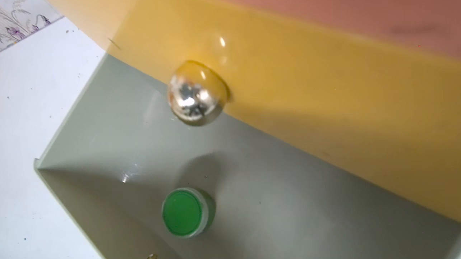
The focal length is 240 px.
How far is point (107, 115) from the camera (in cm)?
20.1
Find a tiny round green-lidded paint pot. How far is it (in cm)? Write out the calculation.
Location: (185, 212)
Endpoints: (179, 237), (195, 189)
Size in the image = sqrt((195 - 179)**2 + (237 - 189)**2) = 51 px
Actual size ~ 3.5 cm
Depth = focal length * actual size / size in the image = 240 * 3.5 / 51 = 16.5 cm
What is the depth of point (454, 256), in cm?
9.1
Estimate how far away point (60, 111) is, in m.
0.320
